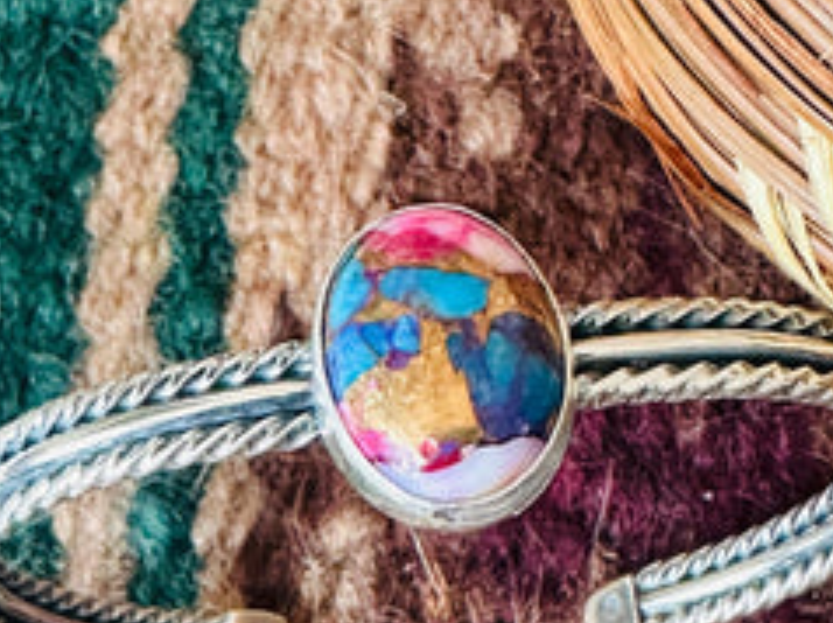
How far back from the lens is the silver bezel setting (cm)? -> about 20 cm
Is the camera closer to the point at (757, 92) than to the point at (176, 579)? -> yes
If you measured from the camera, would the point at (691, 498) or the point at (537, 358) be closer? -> the point at (537, 358)
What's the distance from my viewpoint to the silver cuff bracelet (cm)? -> about 20 cm
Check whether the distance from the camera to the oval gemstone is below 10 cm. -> no
